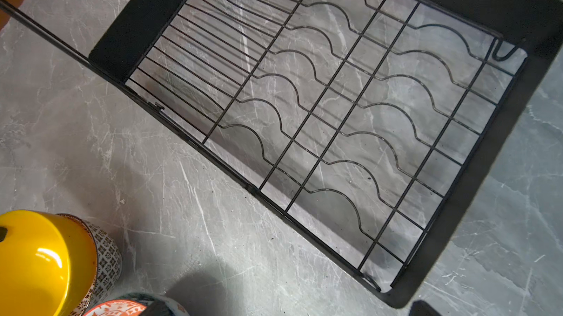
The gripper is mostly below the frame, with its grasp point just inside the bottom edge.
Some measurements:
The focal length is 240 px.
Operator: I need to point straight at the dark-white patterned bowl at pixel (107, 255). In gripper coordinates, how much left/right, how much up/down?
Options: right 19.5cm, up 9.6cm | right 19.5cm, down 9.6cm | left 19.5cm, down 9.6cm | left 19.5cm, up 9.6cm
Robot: left 19.5cm, down 9.6cm
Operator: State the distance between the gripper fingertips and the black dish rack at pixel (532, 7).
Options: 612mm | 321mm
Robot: 321mm
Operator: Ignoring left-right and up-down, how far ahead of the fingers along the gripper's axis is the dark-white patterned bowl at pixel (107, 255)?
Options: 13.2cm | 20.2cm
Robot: 13.2cm
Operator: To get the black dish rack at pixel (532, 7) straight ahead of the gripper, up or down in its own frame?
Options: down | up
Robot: up
